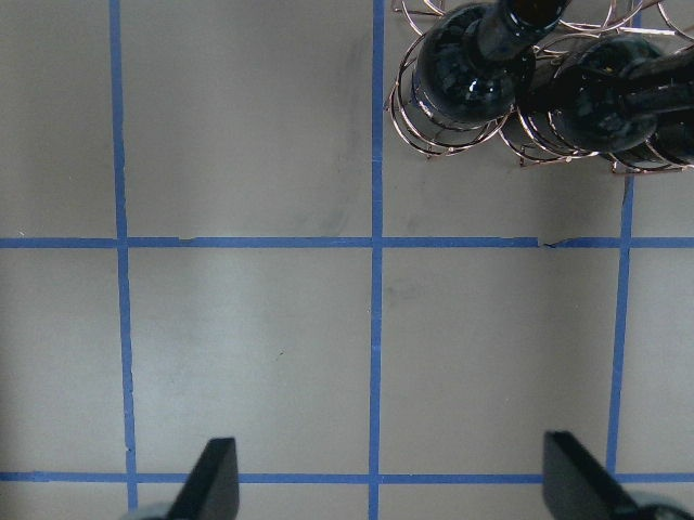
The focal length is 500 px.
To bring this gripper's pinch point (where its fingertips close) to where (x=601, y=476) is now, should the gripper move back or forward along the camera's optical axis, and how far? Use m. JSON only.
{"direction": "back", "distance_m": 0.042}

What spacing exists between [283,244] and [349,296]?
8.1cm

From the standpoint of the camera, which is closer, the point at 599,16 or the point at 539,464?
the point at 599,16

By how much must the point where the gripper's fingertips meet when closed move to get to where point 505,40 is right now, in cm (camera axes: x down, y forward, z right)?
(-16.6, 8.5, 6.4)

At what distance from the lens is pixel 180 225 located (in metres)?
0.479

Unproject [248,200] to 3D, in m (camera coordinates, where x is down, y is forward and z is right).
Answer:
(-0.053, 0.476, -0.099)

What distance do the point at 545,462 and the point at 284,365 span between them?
374mm

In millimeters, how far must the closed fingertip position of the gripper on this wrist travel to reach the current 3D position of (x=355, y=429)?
358

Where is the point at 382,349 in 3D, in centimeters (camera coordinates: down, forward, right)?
(9.1, 49.1, 2.8)

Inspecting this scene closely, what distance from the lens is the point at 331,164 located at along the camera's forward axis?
47.2 cm

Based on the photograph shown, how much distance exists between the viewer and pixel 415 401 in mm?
496

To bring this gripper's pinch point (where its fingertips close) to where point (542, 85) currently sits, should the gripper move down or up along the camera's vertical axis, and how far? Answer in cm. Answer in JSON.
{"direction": "up", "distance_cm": 17.9}

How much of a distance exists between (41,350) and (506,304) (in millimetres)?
458

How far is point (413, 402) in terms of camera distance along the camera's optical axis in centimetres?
49.6

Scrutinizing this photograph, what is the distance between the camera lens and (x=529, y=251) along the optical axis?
480 mm

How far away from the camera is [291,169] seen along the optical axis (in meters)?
0.473

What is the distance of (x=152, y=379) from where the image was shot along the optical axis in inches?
19.49

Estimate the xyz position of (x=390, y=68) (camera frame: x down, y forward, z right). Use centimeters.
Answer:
(-17.3, 46.2, 3.4)

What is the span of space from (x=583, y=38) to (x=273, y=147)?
0.302 m

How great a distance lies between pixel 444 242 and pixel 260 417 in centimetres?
25.1

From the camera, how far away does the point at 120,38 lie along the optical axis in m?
0.460

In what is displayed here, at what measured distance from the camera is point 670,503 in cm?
50.5

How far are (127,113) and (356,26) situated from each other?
22.7cm

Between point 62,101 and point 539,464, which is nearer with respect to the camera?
point 62,101
